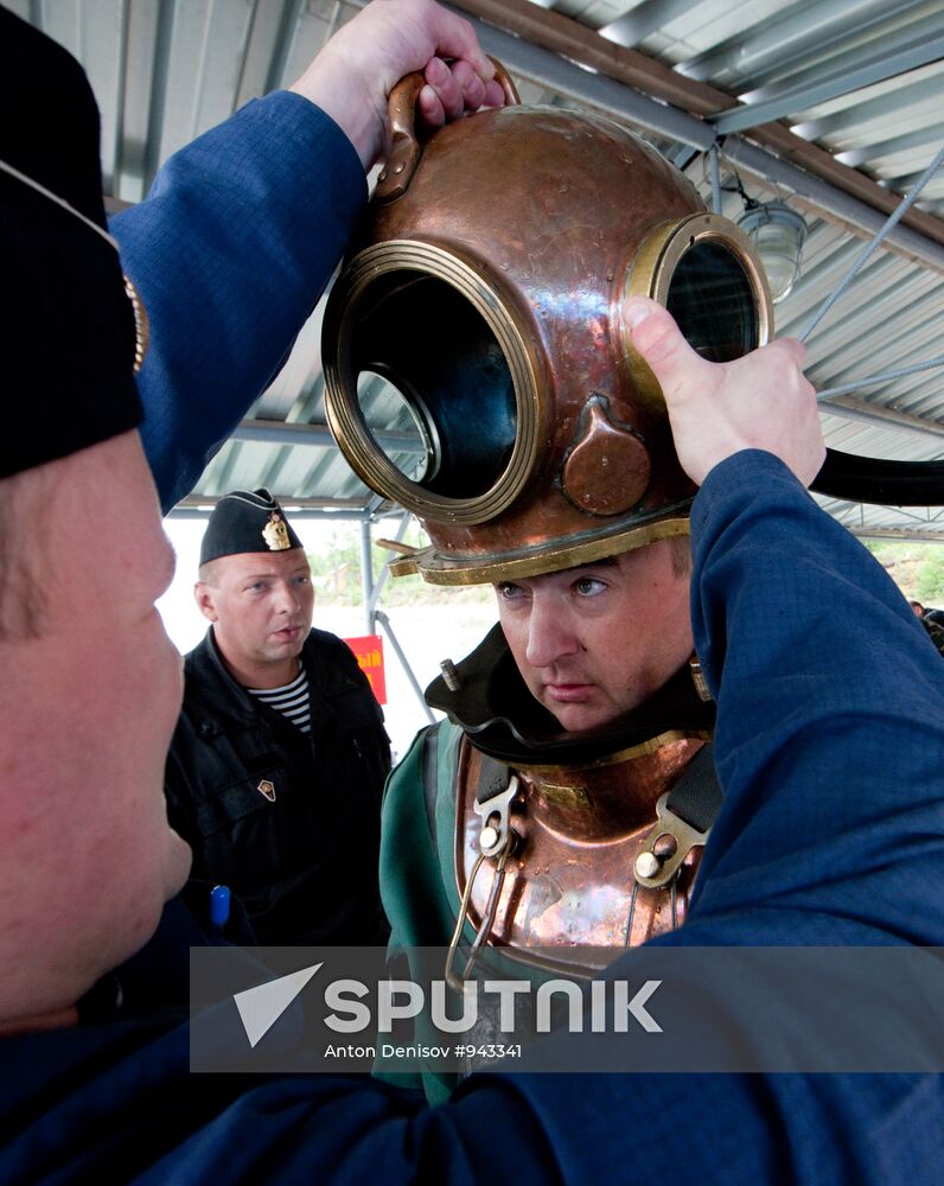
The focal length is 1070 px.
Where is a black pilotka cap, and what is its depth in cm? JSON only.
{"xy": [247, 525], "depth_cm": 180.6}
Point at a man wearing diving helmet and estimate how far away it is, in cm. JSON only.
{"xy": [544, 528], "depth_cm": 80.9}
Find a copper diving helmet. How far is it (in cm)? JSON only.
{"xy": [525, 337], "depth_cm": 75.1}
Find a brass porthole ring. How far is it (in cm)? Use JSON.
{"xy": [346, 380], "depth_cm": 82.8}
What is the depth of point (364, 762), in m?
1.761
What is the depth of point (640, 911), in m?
0.846
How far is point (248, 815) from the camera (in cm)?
156.5
